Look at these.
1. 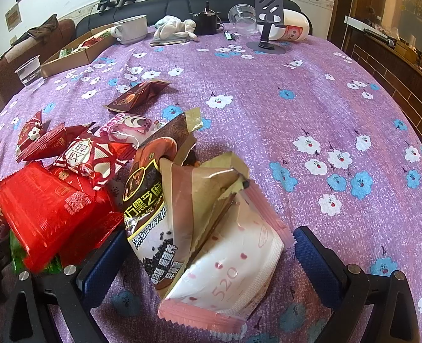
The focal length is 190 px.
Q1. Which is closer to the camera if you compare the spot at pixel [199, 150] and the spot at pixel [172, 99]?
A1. spot at pixel [199, 150]

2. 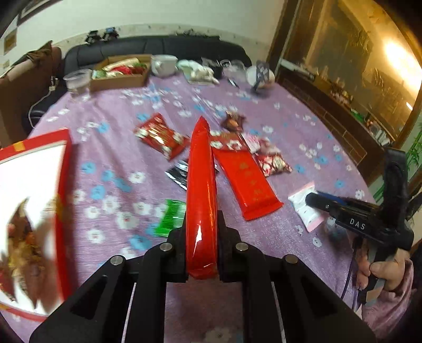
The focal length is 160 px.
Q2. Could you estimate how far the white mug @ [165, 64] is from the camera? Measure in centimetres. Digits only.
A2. 40.6

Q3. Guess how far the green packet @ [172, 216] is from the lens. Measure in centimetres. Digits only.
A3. 16.4

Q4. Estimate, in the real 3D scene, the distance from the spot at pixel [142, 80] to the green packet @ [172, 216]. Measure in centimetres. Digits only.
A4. 36.5

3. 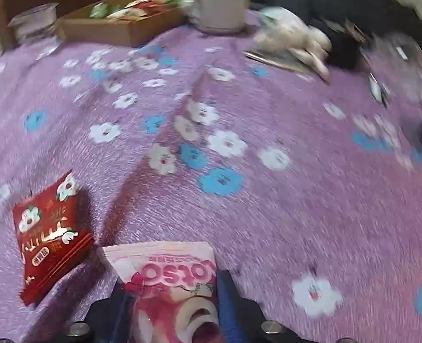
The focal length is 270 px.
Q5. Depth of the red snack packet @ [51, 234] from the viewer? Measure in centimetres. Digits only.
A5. 10.7

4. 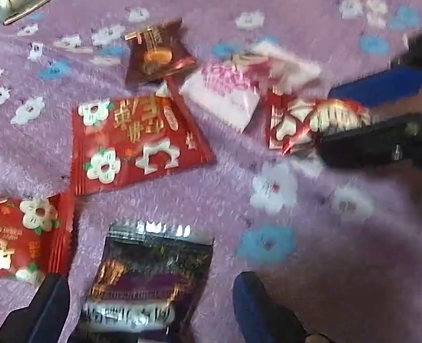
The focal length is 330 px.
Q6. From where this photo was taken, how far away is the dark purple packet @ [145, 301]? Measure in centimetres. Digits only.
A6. 10.5

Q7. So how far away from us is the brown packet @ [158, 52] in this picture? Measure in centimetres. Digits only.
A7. 20.1

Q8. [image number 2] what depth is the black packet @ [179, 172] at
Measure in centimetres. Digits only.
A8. 19.5

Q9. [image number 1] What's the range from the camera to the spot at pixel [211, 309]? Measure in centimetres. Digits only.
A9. 6.5

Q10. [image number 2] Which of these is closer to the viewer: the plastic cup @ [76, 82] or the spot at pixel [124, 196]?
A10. spot at pixel [124, 196]

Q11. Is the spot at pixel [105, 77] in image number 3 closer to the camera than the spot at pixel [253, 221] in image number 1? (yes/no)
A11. no

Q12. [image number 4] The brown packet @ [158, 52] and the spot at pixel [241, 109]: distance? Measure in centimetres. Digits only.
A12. 7.6

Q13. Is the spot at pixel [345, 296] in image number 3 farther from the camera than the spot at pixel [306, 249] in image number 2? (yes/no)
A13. no

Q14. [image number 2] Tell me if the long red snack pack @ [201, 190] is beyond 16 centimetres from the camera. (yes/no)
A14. no

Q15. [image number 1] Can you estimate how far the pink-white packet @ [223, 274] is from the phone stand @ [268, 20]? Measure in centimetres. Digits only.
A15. 39.8

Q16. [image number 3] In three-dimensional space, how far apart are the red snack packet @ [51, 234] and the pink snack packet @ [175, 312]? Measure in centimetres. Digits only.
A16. 6.9

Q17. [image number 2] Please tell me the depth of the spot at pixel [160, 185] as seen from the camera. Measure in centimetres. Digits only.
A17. 19.3

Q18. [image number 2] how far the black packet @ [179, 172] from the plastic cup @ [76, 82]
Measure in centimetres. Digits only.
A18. 34.8

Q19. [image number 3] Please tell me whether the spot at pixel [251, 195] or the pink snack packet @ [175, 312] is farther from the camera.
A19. spot at pixel [251, 195]

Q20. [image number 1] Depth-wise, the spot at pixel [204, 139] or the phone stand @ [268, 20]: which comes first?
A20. spot at pixel [204, 139]

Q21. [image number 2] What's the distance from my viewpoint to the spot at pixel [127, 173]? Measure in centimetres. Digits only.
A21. 19.2

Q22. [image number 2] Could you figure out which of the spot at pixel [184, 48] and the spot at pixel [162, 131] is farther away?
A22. spot at pixel [184, 48]

